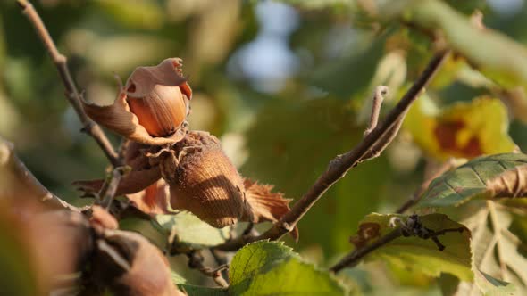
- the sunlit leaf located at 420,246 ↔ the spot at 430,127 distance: 0.104m
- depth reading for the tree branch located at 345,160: 0.272m
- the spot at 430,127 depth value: 0.395m
